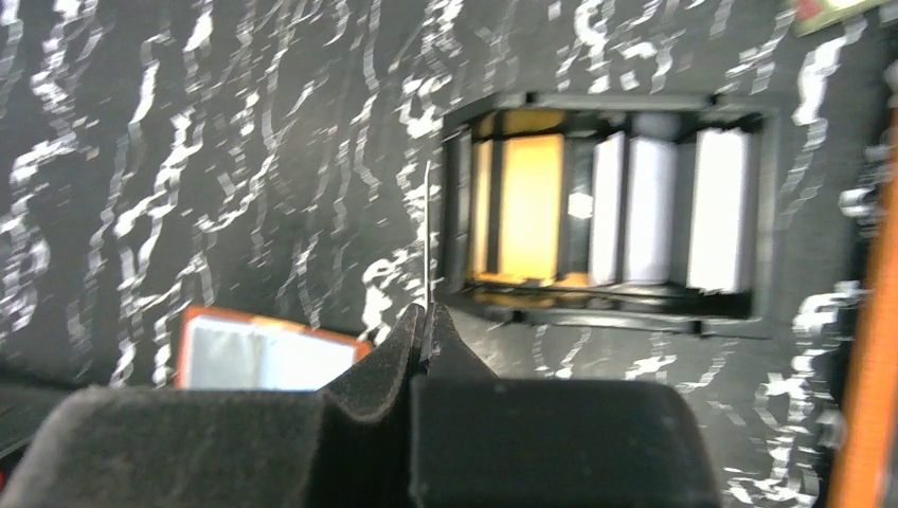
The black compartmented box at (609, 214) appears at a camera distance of 28cm.
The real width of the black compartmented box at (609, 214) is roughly 12cm.
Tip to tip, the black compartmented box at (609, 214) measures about 18cm.
